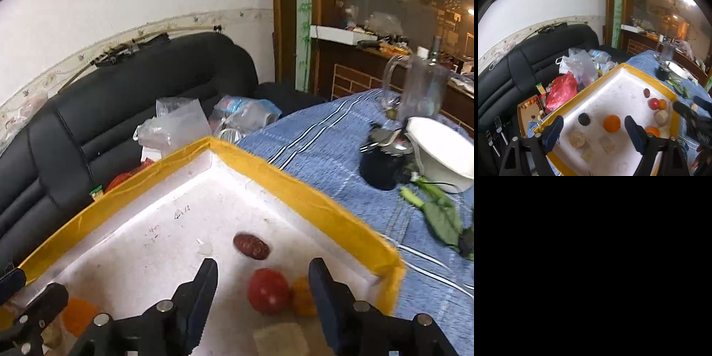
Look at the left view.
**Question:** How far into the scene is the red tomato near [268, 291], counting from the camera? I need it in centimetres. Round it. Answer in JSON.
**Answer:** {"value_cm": 13}

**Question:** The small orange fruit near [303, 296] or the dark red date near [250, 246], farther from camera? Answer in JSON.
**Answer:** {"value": "dark red date"}

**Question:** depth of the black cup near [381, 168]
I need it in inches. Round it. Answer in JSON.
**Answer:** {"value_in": 8}

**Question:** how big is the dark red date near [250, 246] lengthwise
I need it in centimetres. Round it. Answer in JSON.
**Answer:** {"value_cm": 3}

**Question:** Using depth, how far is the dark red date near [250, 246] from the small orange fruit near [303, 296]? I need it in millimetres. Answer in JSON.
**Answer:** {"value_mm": 57}

